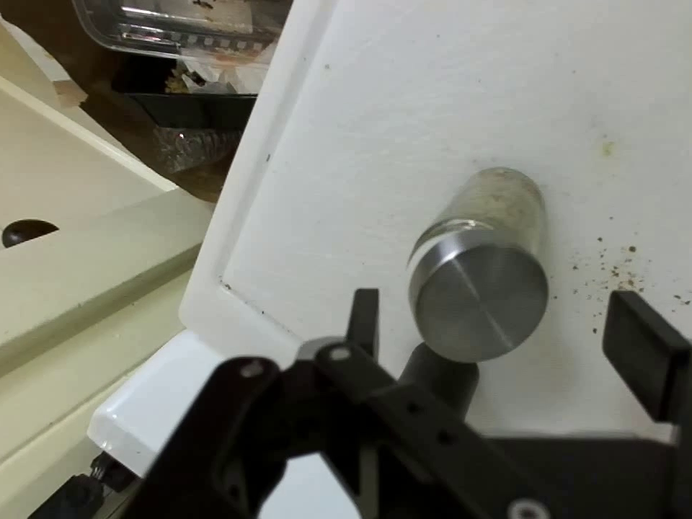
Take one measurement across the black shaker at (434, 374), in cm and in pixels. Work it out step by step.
True size ≈ 3.8 cm
Opposite edges: (408, 361), (473, 394)
Apparent size = √((473 − 408)² + (394 − 361)²) = 73 px
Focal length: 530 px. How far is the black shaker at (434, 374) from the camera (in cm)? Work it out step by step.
Distance from the camera = focal length × true size / apparent size = 530 × 3.8 / 73 = 27.6 cm
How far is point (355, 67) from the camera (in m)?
0.25
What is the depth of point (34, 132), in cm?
82.9
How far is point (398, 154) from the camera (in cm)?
26.2
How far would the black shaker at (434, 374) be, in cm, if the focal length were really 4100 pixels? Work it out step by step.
Distance from the camera = focal length × true size / apparent size = 4100 × 3.8 / 73 = 213.4 cm
